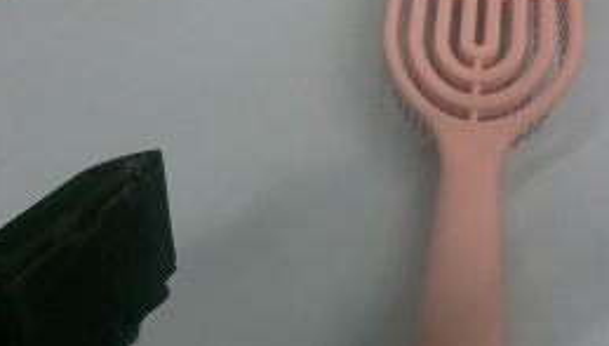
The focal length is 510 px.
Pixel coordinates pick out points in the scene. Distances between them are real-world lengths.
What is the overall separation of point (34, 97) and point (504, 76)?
21.1cm

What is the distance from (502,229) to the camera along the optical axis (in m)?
0.182

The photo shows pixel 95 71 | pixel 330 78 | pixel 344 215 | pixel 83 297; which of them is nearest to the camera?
pixel 83 297

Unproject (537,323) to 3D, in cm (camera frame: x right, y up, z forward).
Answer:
(7.9, -5.2, 16.7)

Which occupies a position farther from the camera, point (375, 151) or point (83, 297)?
point (375, 151)

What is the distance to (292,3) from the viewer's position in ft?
0.807

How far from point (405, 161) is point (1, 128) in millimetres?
184

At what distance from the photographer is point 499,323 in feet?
0.474

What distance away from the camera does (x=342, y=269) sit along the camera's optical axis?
0.190 metres

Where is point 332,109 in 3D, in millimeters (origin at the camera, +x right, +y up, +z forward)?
(12, 27, 218)

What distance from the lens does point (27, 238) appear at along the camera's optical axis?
0.067 meters

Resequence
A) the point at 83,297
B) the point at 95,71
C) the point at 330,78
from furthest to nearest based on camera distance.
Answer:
the point at 95,71 → the point at 330,78 → the point at 83,297

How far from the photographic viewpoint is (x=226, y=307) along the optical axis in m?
0.194

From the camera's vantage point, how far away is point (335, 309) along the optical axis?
18.4 centimetres

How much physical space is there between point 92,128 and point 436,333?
174mm

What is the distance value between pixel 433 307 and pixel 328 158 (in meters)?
0.081

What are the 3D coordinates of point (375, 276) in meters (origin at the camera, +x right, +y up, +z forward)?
(0.026, -0.038, 0.186)

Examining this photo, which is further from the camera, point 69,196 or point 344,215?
point 344,215

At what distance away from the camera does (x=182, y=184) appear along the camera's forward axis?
0.218 metres

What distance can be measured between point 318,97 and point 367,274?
0.261 ft

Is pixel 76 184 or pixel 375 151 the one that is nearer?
pixel 76 184

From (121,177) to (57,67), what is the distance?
0.205 metres

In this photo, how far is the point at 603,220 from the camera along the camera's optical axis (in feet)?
0.575
